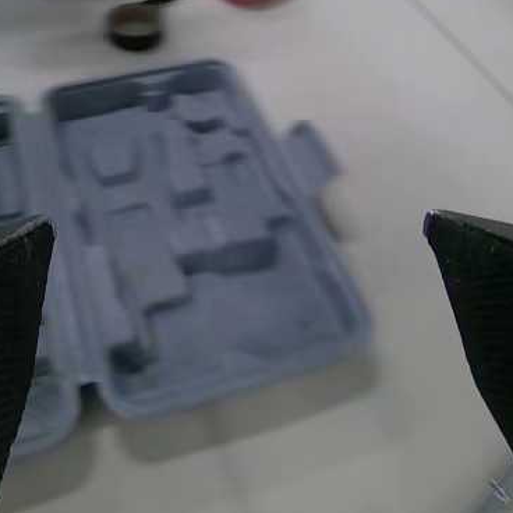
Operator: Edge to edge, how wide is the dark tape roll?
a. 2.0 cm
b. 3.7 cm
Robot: b
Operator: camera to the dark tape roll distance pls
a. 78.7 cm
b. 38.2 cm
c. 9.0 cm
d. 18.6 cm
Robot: b
